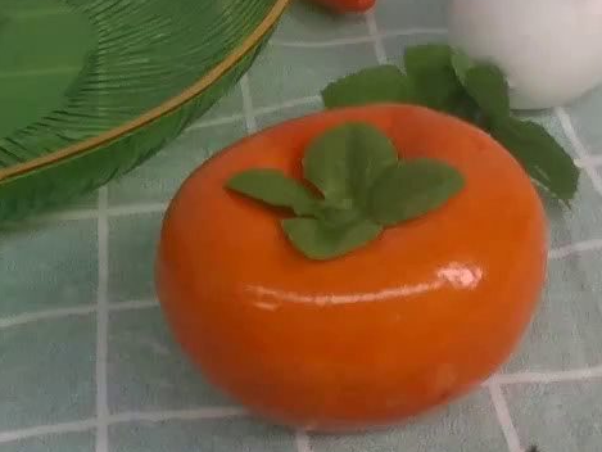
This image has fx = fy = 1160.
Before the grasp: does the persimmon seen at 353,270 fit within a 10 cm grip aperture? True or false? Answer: True.
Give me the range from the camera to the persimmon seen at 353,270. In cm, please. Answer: Roughly 23.7 cm.
